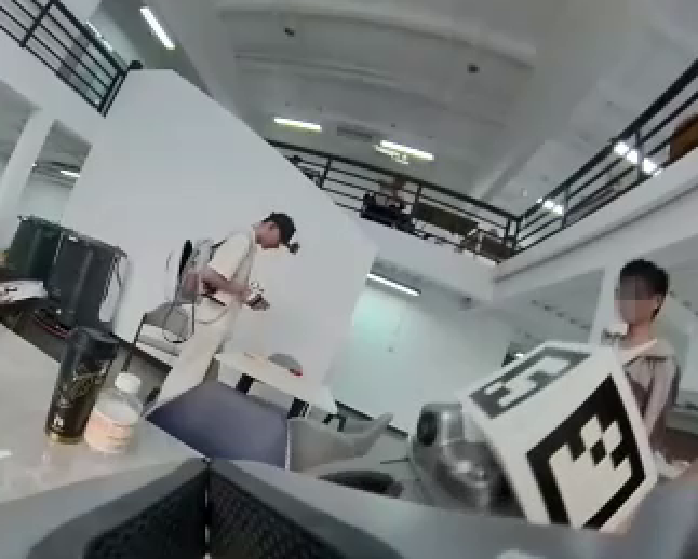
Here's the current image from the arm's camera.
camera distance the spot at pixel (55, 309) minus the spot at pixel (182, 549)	2.17 m
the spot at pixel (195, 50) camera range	4.72 m
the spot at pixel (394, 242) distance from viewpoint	4.75 m
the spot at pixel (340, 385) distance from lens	5.34 m
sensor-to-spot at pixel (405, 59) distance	5.12 m
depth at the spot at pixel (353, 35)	4.87 m
